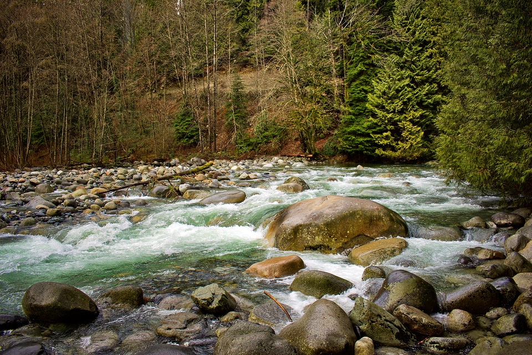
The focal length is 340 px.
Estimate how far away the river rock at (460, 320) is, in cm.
365.0
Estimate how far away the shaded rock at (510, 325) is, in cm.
349.6
